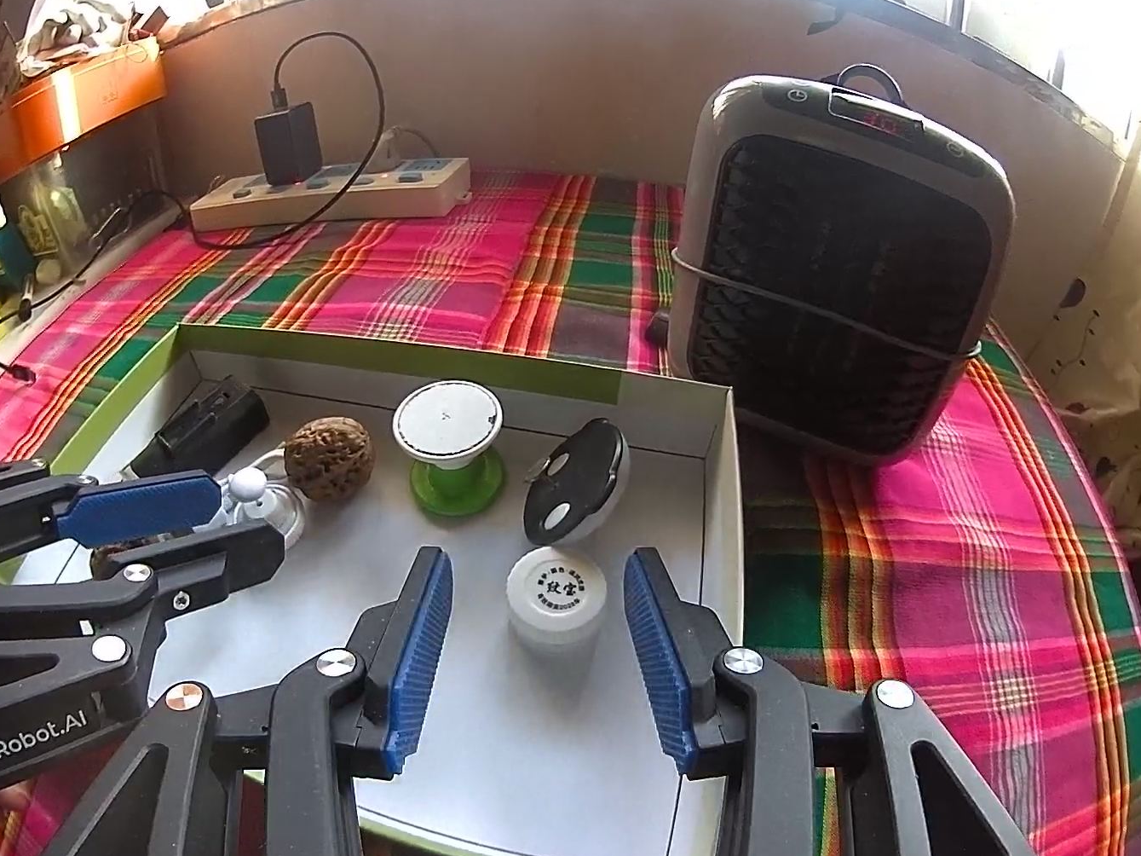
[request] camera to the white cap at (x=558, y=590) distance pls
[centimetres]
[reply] about 13.2 centimetres
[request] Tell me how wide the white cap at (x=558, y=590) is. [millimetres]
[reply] about 25 millimetres
